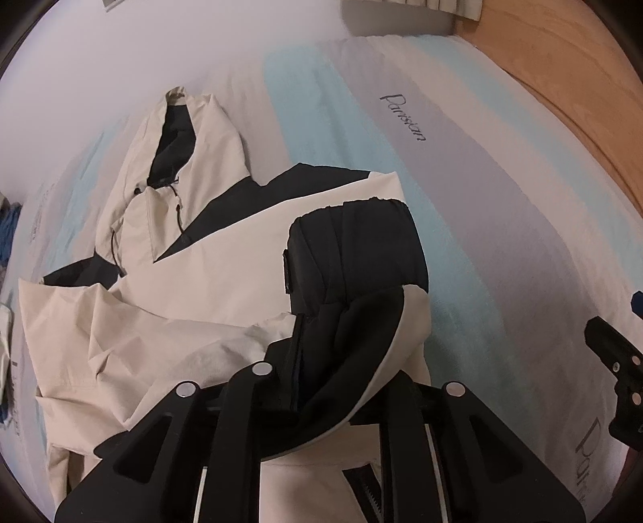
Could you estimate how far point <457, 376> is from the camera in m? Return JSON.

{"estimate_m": 0.151}

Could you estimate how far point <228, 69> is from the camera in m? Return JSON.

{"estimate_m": 0.447}

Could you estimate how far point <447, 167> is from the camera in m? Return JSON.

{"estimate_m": 0.263}

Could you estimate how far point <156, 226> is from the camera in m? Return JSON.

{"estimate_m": 0.229}

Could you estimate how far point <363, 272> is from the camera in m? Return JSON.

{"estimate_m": 0.106}

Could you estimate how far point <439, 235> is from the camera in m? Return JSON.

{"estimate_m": 0.213}

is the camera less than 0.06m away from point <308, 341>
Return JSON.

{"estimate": false}

